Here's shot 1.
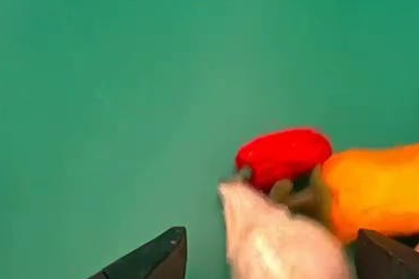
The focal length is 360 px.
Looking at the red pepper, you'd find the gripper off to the left in this shot.
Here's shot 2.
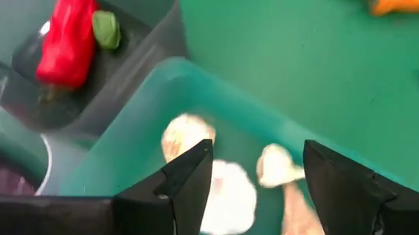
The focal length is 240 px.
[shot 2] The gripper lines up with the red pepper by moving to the left.
